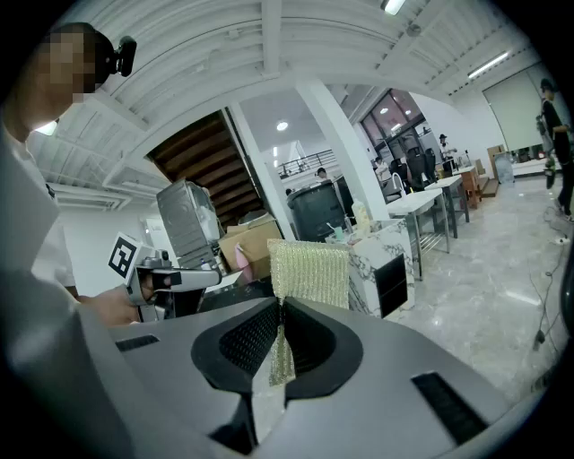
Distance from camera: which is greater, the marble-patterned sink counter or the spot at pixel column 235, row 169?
the spot at pixel column 235, row 169

